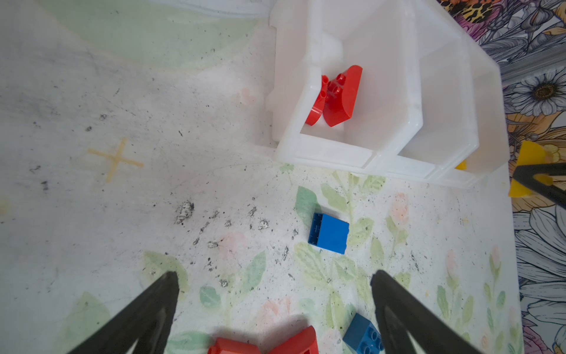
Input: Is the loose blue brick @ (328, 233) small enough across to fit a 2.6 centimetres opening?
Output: No.
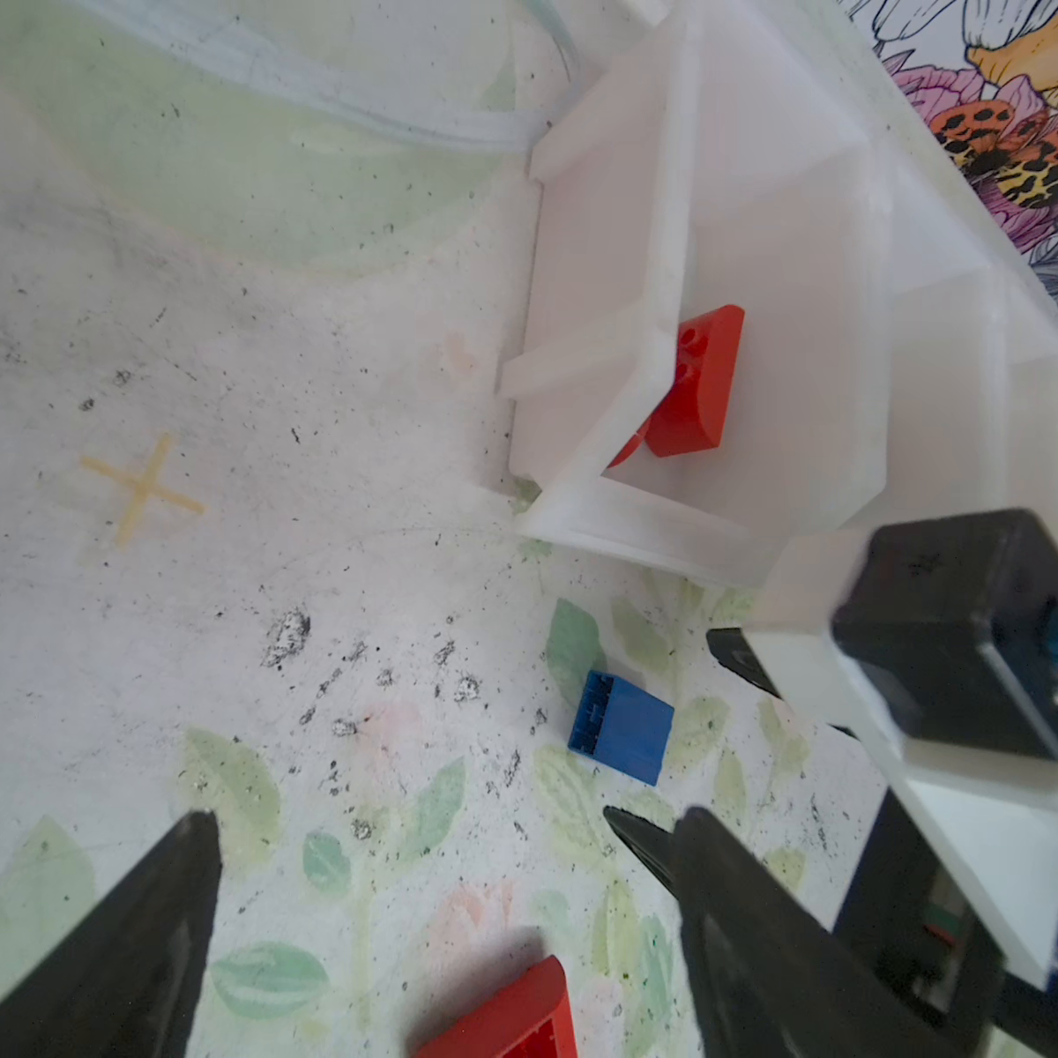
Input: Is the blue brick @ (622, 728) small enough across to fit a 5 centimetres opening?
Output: Yes.
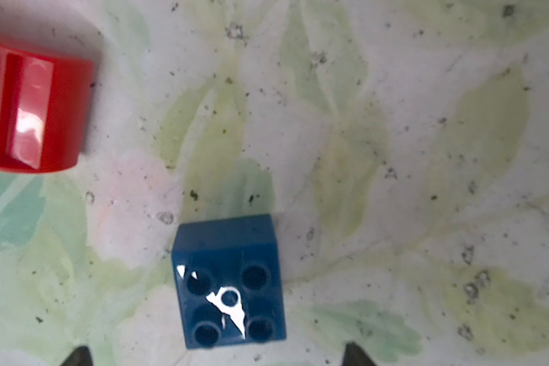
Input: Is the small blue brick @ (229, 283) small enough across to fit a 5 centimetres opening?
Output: Yes.
